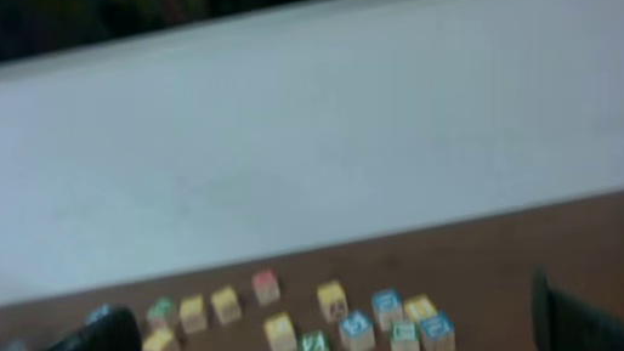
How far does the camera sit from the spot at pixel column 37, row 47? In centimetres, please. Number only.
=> 58.6
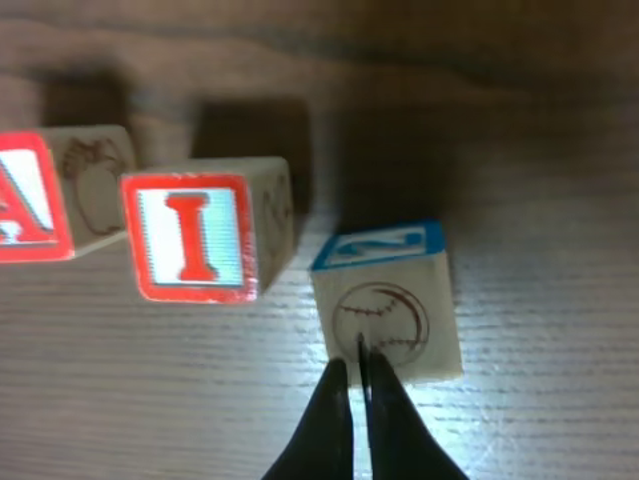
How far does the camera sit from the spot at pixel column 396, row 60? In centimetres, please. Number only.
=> 10.5
